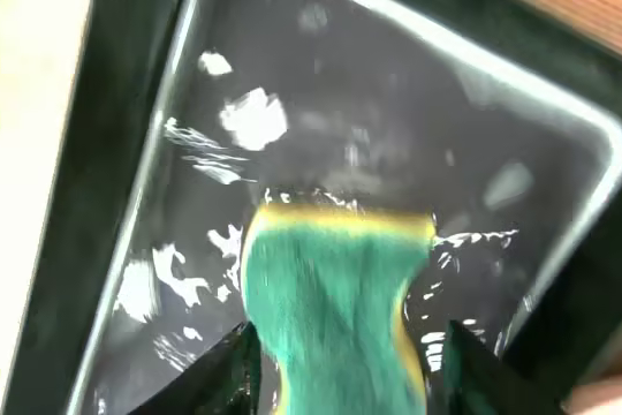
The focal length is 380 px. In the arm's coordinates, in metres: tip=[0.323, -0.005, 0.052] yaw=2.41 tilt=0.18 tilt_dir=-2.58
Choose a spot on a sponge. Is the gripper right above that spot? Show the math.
Sponge: pixel (334, 301)
Spot straight below the gripper: (344, 268)
Gap right in the picture ~ -0.003 m
Gap up in the picture ~ -0.011 m
Picture right, in the arm's axes = (cos(yaw), sin(yaw)) = (cos(2.41), sin(2.41)) = (-0.744, 0.668)
Picture up, in the arm's axes = (-sin(yaw), cos(yaw)) = (-0.668, -0.744)
Move = gap right * picture right + gap up * picture up = -0.003 * (-0.744, 0.668) + (-0.011) * (-0.668, -0.744) = (0.010, 0.006) m
Goal = tip + move = (0.323, -0.005) + (0.010, 0.006) = (0.333, 0.001) m
Length of the move = sqrt(0.010**2 + 0.006**2) = 0.012 m
Lined up (within 0.02 m)? 0.012 < 0.02, so yes
